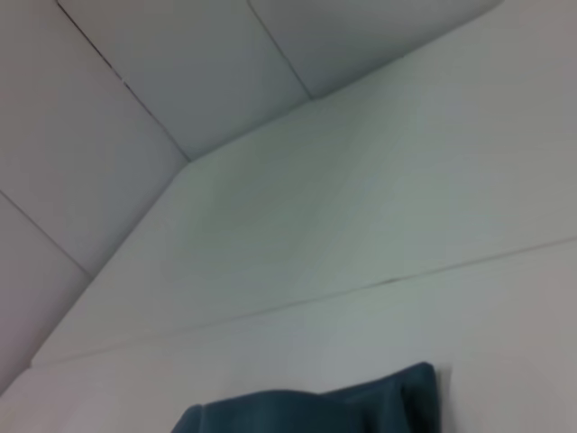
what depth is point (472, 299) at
41.0 centimeters.
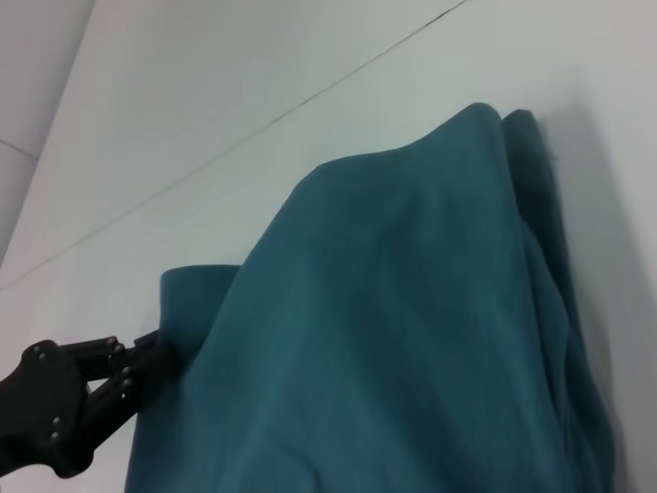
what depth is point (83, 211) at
74.2 centimeters.
